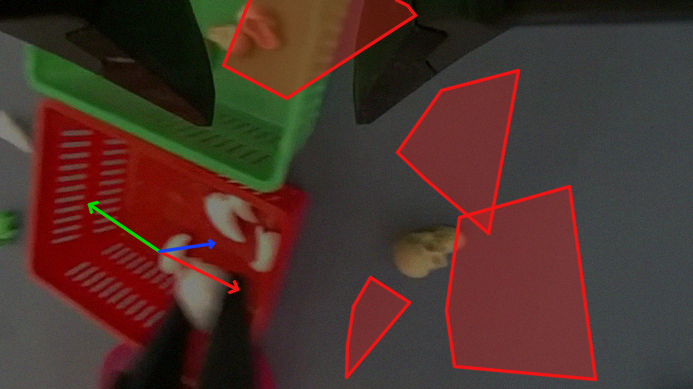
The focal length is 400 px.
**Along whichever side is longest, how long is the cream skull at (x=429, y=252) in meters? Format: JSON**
{"value_m": 0.035}

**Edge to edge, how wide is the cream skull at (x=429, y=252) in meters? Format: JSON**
{"value_m": 0.018}

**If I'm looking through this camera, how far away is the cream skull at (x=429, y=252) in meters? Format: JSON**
{"value_m": 0.186}

